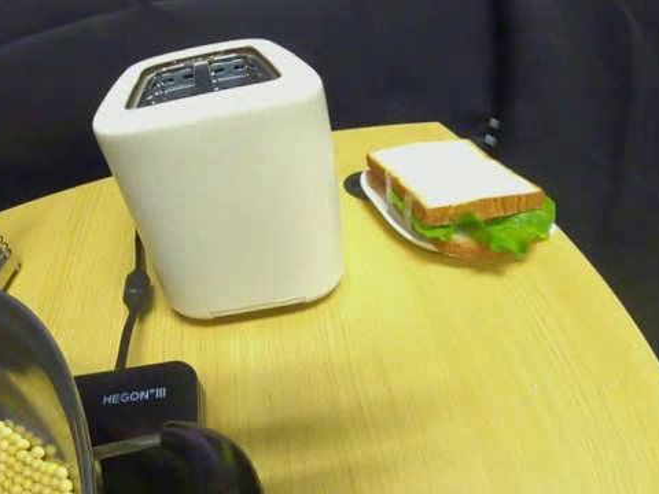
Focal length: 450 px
I'd like the distance from the camera to the black induction cooktop at <143, 391>. 0.187 m.
What's the camera depth reading for the white toaster at <220, 187>? 0.219 m, roughly.
What depth would a depth sensor at the camera report for the sandwich at <453, 198>? Estimated at 0.299 m.
Tell me how far into the scene the round wooden table at <488, 384> sits, measured from the camera. 0.237 m or so.
